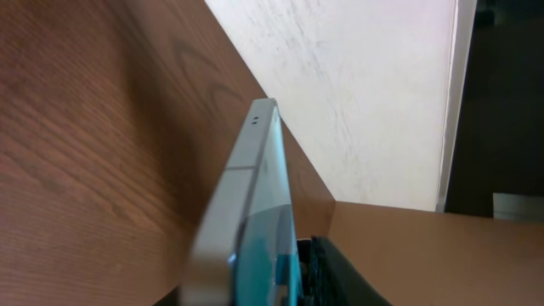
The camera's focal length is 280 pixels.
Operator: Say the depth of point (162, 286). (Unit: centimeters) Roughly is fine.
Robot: 41 centimeters.
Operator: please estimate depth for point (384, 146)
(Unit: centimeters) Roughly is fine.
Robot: 68 centimeters.
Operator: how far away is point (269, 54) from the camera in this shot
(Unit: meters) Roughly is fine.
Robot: 0.52 meters.
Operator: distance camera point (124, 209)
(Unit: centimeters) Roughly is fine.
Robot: 35 centimeters.
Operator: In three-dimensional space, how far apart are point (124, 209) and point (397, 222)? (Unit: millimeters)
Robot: 929 millimeters.
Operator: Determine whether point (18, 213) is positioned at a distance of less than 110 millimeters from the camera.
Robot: No.
